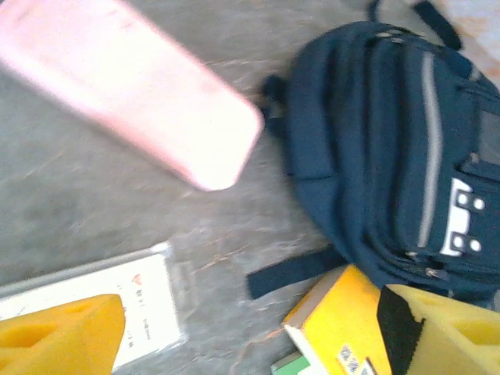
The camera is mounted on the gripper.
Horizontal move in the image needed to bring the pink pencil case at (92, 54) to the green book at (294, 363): right.
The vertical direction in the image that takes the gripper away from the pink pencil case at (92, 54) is down.
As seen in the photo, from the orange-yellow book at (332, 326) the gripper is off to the left.
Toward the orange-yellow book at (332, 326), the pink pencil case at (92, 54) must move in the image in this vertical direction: down.
